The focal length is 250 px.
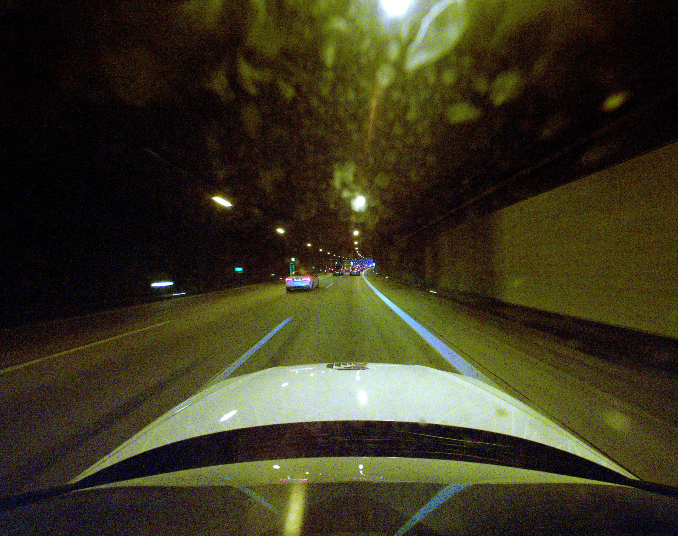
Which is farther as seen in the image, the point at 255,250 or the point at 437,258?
the point at 255,250

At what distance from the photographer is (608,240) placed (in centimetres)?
527

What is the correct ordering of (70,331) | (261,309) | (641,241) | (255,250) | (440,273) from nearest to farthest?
(641,241) < (70,331) < (261,309) < (440,273) < (255,250)

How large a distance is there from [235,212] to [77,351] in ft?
47.3

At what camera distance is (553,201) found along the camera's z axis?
663 cm

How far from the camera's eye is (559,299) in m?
6.57

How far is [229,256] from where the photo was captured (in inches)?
893

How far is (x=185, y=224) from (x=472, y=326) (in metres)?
17.7

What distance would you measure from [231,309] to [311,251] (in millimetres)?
41004

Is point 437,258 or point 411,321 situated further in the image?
point 437,258

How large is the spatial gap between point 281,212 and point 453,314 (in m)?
14.3

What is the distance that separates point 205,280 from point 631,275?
21099 mm

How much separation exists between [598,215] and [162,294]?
18.4m

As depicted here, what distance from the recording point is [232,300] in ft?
41.3

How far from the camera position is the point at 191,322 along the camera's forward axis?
7180mm

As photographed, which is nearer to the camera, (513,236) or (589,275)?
(589,275)

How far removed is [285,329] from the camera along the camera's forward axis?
6366 mm

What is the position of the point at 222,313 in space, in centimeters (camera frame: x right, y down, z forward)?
(-417, 159, 876)

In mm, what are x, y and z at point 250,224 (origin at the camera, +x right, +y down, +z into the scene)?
(-8349, -3687, 22766)

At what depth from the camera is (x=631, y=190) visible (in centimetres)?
480

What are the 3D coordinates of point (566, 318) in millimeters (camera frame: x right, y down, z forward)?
(5615, 1289, 6387)

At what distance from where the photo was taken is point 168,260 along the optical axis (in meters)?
15.0

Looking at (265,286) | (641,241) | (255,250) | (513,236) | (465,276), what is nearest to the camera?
(641,241)
